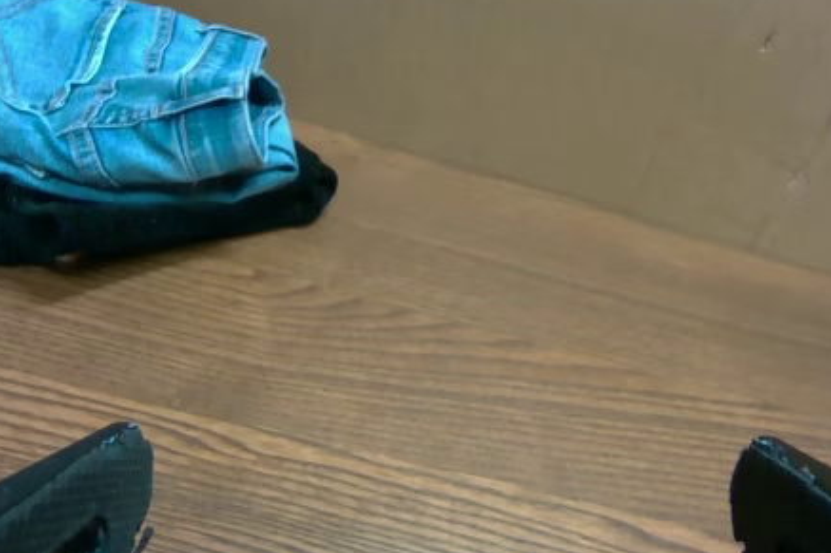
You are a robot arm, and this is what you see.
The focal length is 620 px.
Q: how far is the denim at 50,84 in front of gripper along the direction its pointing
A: 31.3 cm.
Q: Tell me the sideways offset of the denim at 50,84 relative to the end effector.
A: 24.7 cm to the left.
